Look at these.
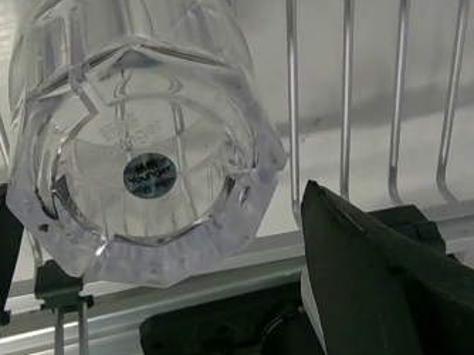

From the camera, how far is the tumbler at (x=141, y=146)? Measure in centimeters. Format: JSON {"value_cm": 13.0}
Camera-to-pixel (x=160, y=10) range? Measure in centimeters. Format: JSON {"value_cm": 13.5}
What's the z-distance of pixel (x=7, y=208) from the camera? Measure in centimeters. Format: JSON {"value_cm": 12.9}
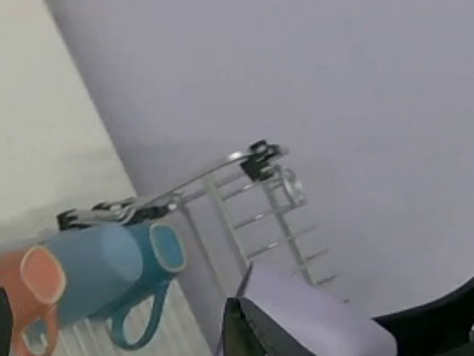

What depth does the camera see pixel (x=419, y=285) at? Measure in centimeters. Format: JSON {"value_cm": 86.2}
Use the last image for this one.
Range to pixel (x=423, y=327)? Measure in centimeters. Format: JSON {"value_cm": 46.6}
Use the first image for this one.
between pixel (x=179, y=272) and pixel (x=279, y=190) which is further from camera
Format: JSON {"value": "pixel (x=279, y=190)"}
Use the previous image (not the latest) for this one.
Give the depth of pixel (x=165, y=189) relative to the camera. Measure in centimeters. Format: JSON {"value_cm": 13.8}
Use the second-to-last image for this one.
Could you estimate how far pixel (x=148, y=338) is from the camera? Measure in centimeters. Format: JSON {"value_cm": 34.1}
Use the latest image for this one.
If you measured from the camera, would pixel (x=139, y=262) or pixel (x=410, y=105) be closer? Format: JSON {"value": "pixel (x=139, y=262)"}
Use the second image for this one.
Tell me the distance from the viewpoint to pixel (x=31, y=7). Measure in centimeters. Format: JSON {"value_cm": 89.5}
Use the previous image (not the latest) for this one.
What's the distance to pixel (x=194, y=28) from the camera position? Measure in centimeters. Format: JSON {"value_cm": 13.1}
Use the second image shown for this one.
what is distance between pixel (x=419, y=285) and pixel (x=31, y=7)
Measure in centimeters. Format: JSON {"value_cm": 61.9}
